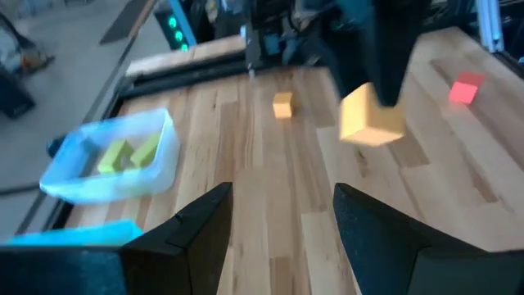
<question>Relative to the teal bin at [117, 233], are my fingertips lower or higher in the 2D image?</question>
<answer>Higher.</answer>
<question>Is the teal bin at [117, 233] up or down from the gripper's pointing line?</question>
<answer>Down.</answer>
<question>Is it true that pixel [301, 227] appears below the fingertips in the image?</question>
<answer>Yep.</answer>
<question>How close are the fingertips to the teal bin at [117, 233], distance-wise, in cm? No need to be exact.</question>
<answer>29 centimeters.</answer>
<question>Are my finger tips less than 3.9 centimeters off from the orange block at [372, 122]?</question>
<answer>Nope.</answer>
